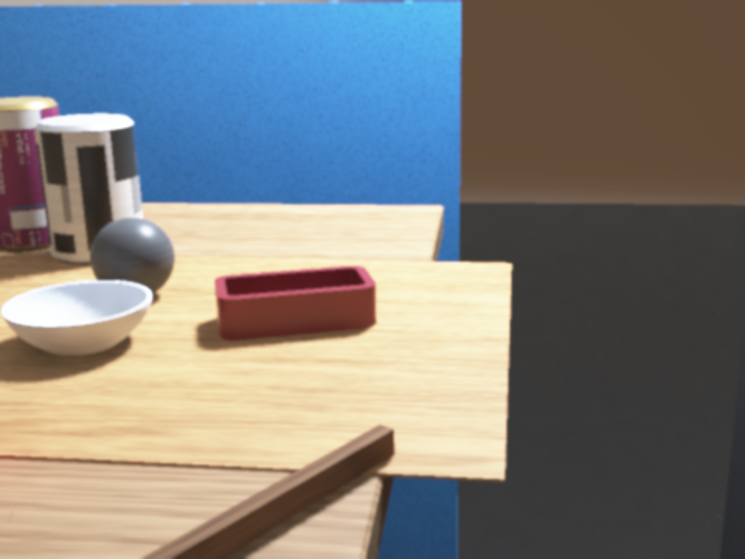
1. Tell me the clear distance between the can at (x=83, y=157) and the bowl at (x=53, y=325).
13.3 centimeters
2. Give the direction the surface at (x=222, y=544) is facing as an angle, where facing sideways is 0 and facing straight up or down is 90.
0 deg
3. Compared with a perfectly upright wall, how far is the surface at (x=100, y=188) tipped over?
0 deg
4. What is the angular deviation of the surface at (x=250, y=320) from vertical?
0 deg
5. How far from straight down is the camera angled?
73 deg
